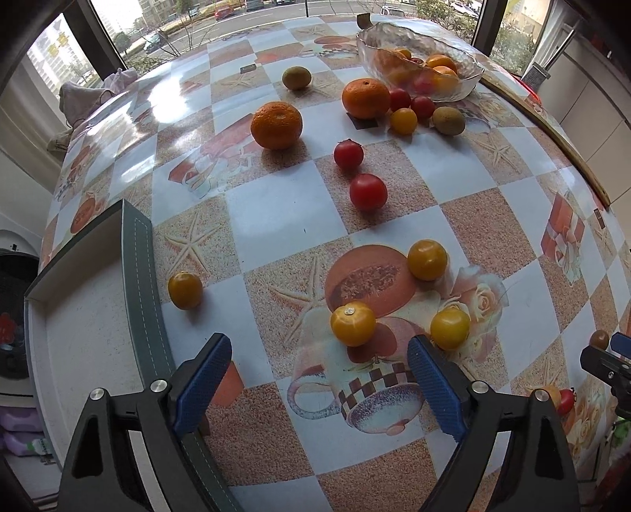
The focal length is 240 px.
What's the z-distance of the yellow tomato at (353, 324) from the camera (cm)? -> about 10.8 centimetres
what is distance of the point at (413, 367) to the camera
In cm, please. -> about 10.3 centimetres
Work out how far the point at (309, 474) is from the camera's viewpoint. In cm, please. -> about 10.1 centimetres
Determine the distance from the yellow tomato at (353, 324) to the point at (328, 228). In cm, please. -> about 6.0 centimetres
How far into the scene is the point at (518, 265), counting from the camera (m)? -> about 0.126 metres
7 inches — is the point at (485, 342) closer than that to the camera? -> yes
